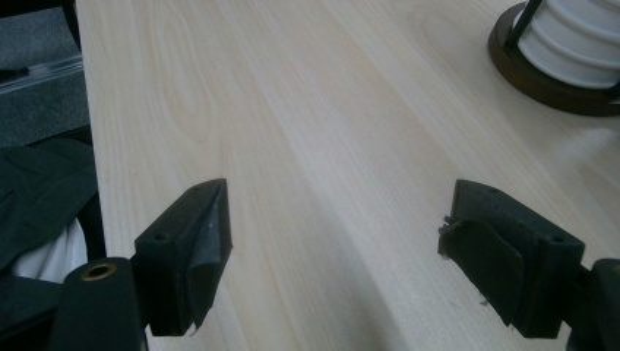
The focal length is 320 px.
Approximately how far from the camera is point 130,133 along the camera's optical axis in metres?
0.196

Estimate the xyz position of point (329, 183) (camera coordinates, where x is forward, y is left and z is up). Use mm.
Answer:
(177, -11, -5)

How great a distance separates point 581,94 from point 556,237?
0.177 m

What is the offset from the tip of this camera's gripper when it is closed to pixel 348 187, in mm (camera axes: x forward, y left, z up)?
(63, -13, 0)

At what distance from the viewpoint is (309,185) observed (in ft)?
0.579

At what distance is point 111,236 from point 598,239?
0.806 feet

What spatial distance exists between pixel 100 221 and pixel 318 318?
23.4 cm

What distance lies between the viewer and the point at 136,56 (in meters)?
0.233

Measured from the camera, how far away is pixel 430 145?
18.9 cm

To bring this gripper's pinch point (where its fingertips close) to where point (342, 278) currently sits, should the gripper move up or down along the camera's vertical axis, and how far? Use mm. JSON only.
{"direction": "down", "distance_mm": 42}

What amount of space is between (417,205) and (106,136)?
0.620ft

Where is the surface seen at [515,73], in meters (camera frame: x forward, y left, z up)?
(0.207, -0.135, 0.067)

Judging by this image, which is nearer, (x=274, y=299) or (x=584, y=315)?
(x=584, y=315)

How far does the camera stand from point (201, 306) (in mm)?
75

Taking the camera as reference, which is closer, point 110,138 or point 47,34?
point 110,138

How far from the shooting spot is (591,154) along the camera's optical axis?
18.4 cm

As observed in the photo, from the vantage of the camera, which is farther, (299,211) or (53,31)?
(53,31)

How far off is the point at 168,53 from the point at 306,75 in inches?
4.13

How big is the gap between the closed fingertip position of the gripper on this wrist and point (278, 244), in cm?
6.0

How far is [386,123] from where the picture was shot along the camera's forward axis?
0.198m

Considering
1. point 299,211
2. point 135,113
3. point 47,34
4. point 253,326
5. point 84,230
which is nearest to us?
point 253,326

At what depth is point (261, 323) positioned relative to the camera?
0.141 meters

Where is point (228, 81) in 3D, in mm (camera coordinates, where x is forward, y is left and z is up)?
(218, 55, 65)

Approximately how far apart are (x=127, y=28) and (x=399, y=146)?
0.752 ft

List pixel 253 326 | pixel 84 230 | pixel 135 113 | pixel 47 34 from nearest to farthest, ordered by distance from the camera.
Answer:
pixel 253 326
pixel 135 113
pixel 84 230
pixel 47 34

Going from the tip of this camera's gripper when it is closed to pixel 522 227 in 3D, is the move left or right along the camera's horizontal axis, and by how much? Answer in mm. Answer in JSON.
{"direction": "right", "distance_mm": 39}

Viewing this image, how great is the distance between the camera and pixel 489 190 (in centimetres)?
8.7
